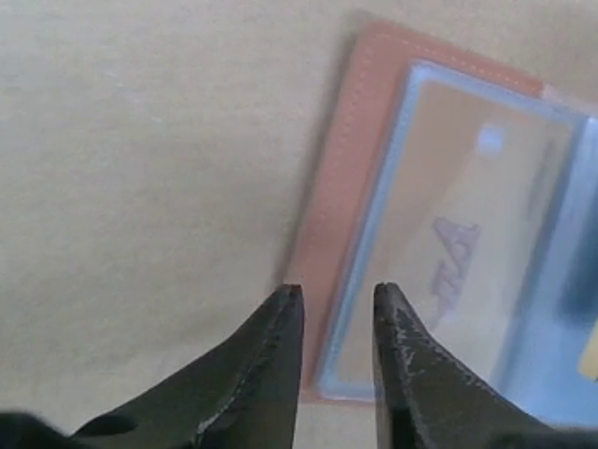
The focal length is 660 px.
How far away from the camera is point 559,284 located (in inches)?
7.96

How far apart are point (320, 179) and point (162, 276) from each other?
47mm

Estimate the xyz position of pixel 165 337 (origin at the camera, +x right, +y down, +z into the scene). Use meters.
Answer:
(-0.034, 0.029, 0.177)

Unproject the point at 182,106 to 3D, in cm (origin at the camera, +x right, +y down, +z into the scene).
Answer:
(-2.8, -2.9, 16.3)

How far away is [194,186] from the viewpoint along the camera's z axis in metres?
0.169

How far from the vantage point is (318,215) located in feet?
0.588

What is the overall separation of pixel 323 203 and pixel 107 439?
4.59 inches

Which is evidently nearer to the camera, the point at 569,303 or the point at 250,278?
the point at 250,278

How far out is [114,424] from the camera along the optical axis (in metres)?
0.075

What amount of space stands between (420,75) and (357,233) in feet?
0.153

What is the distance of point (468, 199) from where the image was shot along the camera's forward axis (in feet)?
0.621

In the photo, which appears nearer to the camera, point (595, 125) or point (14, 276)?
point (14, 276)

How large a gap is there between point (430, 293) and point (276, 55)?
82 millimetres

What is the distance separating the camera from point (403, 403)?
83 millimetres

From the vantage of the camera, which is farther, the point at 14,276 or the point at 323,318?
the point at 323,318

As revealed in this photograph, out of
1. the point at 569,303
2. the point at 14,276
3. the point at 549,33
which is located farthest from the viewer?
the point at 569,303

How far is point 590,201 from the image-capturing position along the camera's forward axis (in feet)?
0.646

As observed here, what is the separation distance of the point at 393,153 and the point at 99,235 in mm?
78

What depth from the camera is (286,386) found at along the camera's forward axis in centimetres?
13.4

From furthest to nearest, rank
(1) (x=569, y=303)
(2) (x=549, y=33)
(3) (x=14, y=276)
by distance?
(1) (x=569, y=303) → (2) (x=549, y=33) → (3) (x=14, y=276)

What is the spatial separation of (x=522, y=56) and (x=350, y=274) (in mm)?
80

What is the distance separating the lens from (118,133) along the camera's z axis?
0.529ft

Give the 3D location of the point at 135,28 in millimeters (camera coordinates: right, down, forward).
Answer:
(-38, -46, 156)
